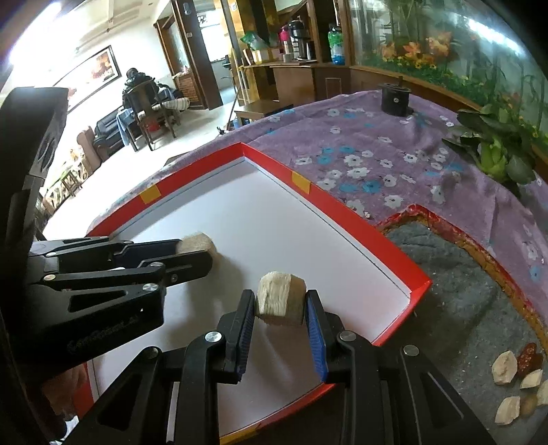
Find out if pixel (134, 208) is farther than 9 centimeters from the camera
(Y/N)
Y

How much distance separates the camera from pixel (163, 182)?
22.7 centimeters

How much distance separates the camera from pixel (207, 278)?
15.4 centimeters

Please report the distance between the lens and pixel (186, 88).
291.1 centimeters

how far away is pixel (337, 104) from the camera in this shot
34.9 centimeters

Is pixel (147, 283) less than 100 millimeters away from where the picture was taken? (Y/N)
Y

